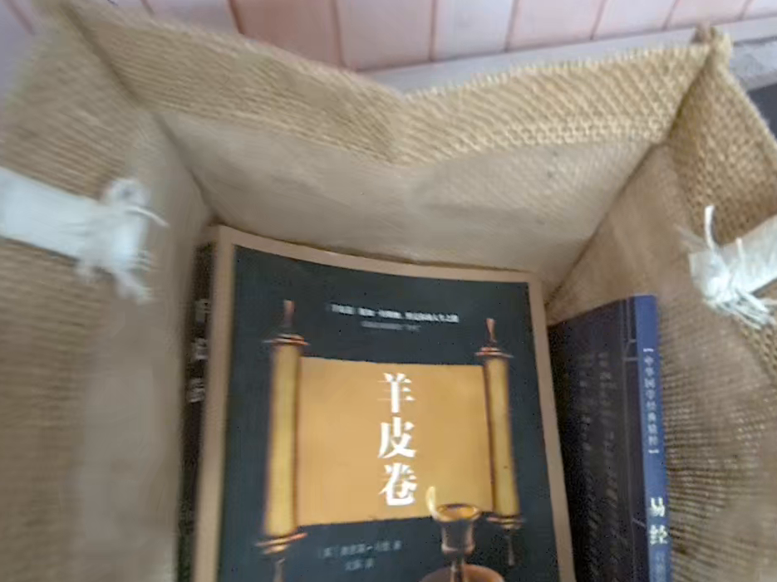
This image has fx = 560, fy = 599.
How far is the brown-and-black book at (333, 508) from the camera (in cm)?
21.0
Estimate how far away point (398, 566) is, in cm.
20.1
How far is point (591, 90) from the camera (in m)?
0.157
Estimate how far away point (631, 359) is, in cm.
19.5
